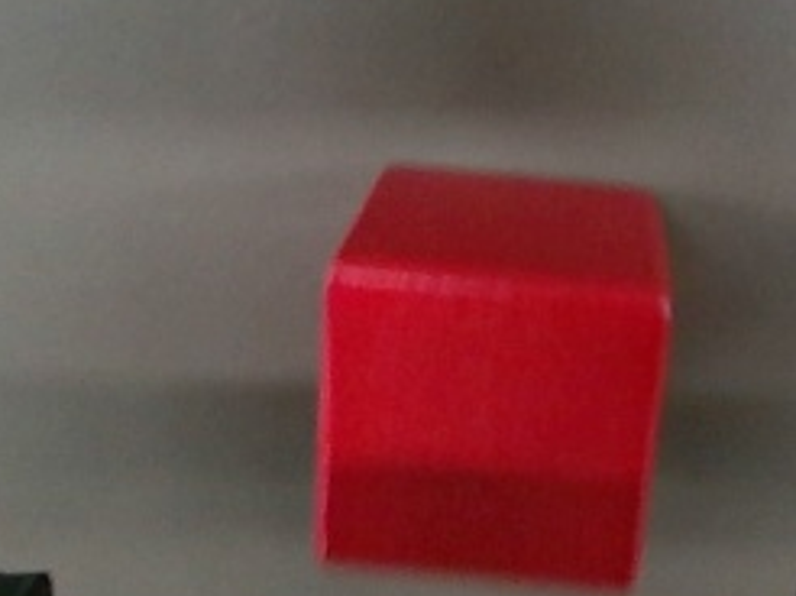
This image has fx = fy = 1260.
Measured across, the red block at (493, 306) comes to 4.9 centimeters.
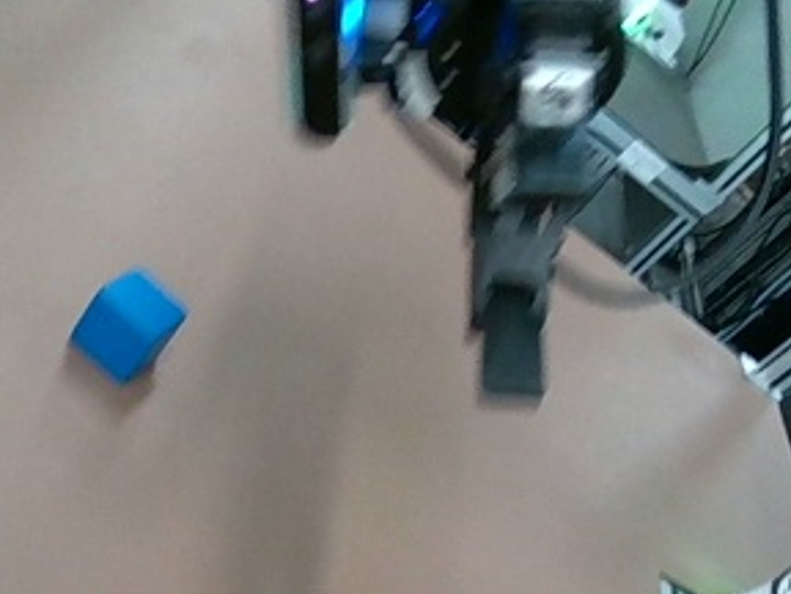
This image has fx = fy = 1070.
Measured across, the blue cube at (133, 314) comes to 5.7 centimeters.
